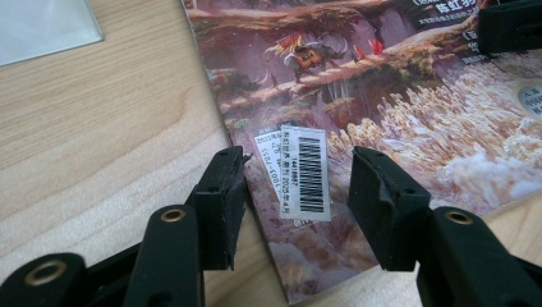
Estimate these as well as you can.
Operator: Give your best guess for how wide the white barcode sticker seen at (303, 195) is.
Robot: Around 1.6 cm across.
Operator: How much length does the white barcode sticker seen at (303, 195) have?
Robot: Roughly 3.4 cm at its longest.
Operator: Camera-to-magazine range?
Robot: 12.8 cm.
